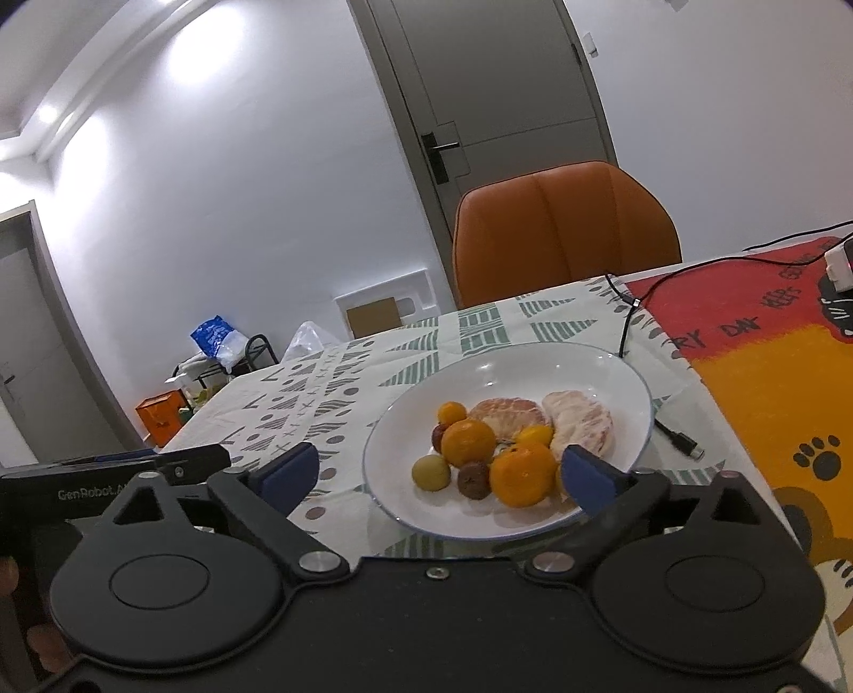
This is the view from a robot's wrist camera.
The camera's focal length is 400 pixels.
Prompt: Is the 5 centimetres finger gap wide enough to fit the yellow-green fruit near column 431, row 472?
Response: yep

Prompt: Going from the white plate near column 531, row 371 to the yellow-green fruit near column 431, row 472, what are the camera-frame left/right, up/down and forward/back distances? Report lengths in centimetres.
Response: 8.5 centimetres left, 6.6 centimetres down and 6.9 centimetres back

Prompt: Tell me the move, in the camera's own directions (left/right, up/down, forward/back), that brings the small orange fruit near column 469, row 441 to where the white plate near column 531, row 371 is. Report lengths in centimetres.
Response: 5.9 centimetres right, 4.4 centimetres up and 6.9 centimetres forward

